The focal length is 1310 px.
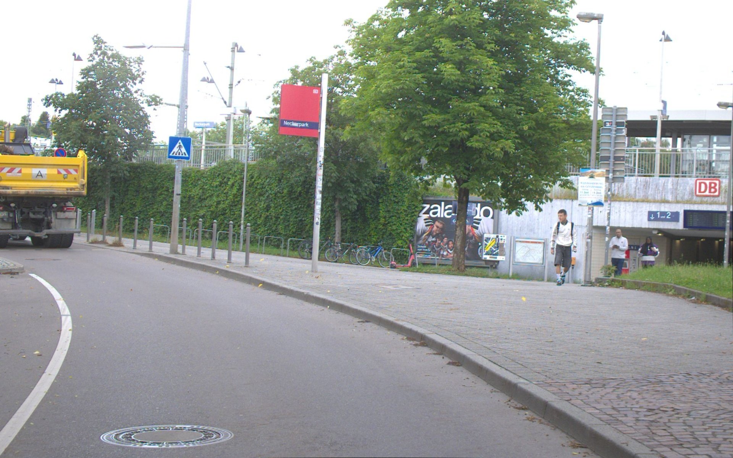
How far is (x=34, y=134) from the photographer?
4036 cm

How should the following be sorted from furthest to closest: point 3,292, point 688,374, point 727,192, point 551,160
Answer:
point 727,192 > point 551,160 > point 3,292 > point 688,374

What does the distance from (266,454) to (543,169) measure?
98.5ft

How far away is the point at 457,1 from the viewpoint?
37976 millimetres

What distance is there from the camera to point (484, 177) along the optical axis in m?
37.1

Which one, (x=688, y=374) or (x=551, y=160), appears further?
(x=551, y=160)

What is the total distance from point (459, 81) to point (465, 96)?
1.57 feet

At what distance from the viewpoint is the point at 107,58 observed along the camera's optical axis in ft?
200

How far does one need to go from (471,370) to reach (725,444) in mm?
4613

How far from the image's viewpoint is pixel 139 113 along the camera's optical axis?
6113cm

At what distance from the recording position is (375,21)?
37325 mm

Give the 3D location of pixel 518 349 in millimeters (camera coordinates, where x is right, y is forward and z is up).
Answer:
(1567, 13262, -1261)

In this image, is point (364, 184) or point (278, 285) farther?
point (364, 184)

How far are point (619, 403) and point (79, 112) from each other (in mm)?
54281

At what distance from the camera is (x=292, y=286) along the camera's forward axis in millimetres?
21929

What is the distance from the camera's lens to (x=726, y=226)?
49.7m

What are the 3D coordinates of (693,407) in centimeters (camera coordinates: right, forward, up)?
(236, 939, -131)

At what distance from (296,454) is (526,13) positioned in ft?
108

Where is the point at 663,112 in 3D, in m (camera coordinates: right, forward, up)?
(14.86, 64.84, 5.49)

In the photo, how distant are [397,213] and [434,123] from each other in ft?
65.4

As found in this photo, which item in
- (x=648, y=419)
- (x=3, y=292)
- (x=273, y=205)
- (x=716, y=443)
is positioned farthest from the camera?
(x=273, y=205)

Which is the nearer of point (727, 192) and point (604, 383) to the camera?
point (604, 383)

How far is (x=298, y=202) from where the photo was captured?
5897cm
